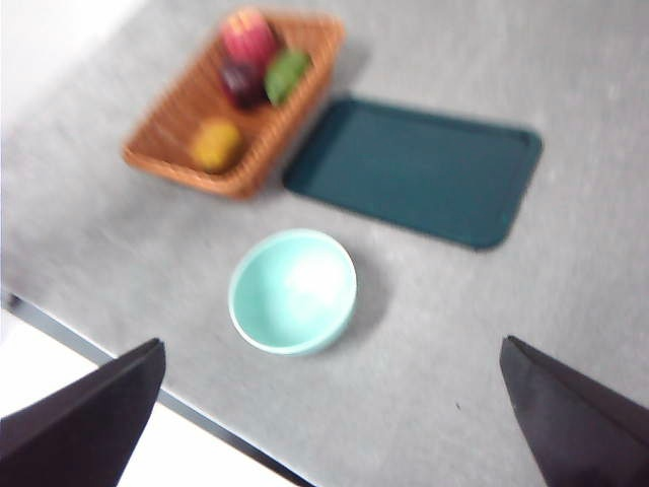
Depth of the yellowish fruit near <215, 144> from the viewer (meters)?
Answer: The camera is 0.546 meters from the yellowish fruit near <215, 144>.
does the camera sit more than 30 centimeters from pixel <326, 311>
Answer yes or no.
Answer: Yes
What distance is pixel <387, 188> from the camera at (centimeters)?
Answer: Its depth is about 51.7 centimeters.
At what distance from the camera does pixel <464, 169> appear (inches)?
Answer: Somewhere near 19.9 inches.
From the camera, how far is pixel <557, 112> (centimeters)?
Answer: It's 52.4 centimeters away.
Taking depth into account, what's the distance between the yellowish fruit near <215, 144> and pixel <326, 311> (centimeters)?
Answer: Straight line: 24.7 centimeters.
